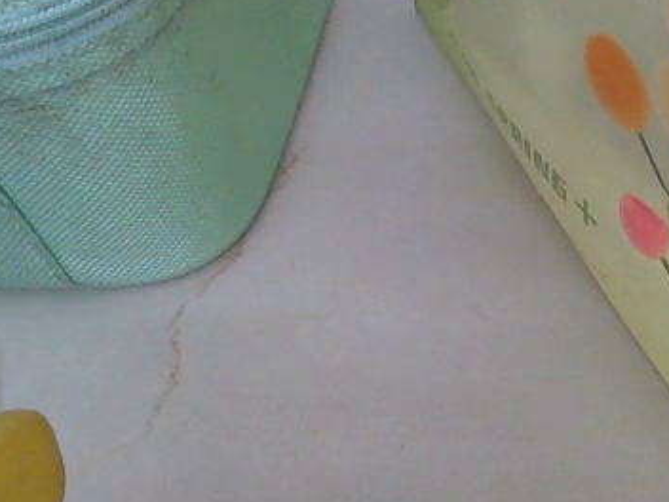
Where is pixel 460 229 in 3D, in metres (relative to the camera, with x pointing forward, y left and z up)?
(0.204, -0.035, 0.006)

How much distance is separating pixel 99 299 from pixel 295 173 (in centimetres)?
6.5

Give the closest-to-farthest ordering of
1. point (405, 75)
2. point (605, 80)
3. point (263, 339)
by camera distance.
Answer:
point (605, 80) → point (263, 339) → point (405, 75)

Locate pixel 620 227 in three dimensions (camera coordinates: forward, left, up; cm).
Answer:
(15.0, -5.9, 0.5)

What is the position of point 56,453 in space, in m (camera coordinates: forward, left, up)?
(0.104, 0.035, -0.026)

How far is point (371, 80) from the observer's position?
24.9 cm

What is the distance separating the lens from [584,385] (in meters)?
0.170

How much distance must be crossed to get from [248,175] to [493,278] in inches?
2.87

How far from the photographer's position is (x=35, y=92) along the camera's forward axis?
161 mm

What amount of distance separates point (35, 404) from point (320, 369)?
72 mm

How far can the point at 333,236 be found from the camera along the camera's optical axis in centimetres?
21.2

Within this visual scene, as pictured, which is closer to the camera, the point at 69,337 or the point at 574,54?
the point at 574,54

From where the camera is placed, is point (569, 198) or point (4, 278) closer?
point (569, 198)

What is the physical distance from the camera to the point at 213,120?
0.191 metres

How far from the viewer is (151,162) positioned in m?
0.182

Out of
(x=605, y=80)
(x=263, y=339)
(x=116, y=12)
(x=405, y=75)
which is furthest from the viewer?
(x=405, y=75)

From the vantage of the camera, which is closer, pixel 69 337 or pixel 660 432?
pixel 660 432

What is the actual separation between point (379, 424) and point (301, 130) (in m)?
0.104

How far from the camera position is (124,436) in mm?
189

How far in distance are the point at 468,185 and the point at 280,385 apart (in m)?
0.076

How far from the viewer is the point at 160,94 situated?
0.567ft

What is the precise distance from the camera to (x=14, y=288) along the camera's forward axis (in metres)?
0.223

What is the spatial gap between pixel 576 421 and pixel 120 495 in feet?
0.340
